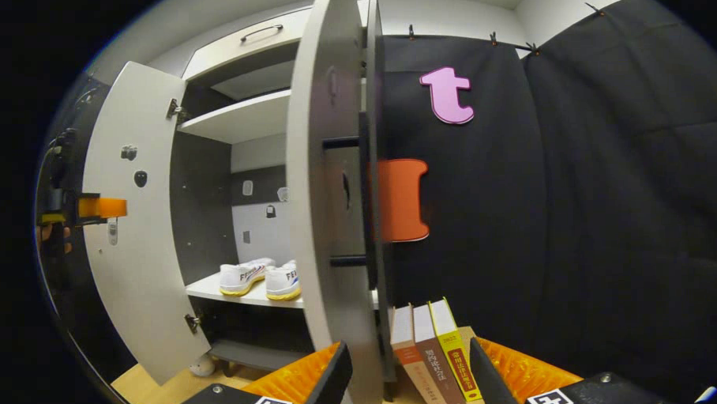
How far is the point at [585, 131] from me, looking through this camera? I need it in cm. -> About 57 cm
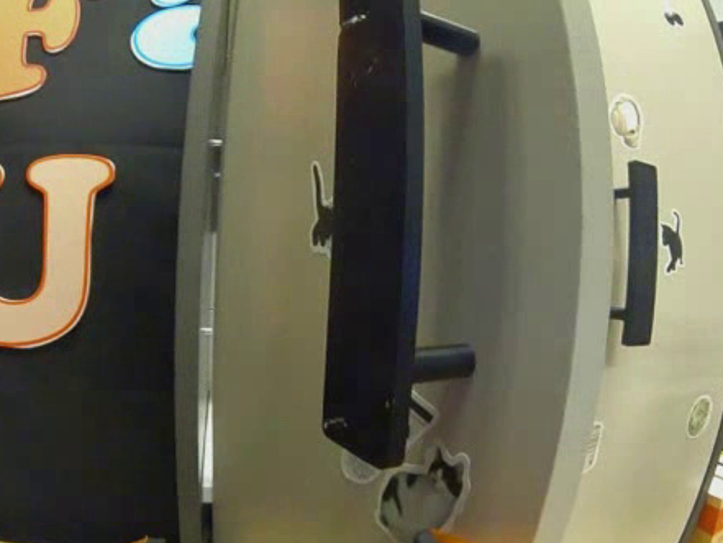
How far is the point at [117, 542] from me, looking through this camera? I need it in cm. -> About 67 cm
